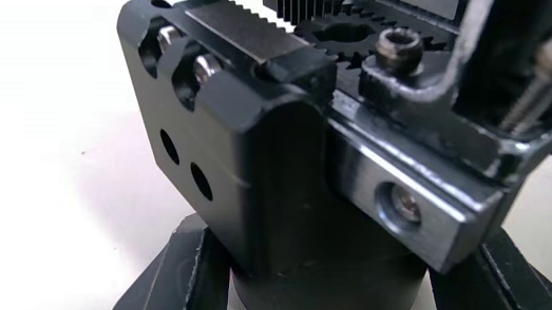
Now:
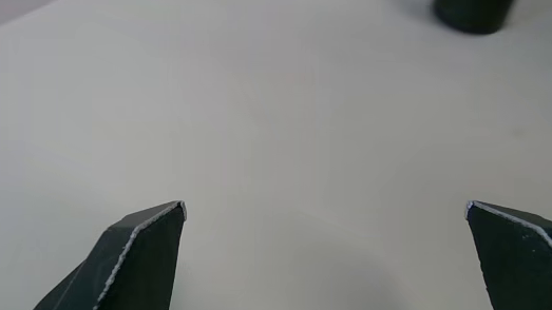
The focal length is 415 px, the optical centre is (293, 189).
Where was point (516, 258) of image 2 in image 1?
on the gripper
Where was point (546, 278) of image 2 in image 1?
on the gripper
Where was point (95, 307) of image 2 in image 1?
on the gripper
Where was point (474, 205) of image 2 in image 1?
on the gripper
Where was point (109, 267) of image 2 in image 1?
on the gripper
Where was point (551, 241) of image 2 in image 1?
on the gripper
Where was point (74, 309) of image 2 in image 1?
on the gripper
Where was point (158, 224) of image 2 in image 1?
on the gripper
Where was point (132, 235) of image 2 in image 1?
on the gripper
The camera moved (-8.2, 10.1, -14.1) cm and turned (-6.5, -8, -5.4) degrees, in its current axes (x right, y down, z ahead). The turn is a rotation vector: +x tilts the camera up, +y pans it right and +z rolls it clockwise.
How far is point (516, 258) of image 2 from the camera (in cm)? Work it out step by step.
In image 1: it moves with the camera, so can't triangulate
Estimated depth ≈ 8.0 cm
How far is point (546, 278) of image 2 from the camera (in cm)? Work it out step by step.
In image 1: it moves with the camera, so can't triangulate
Estimated depth ≈ 7.1 cm
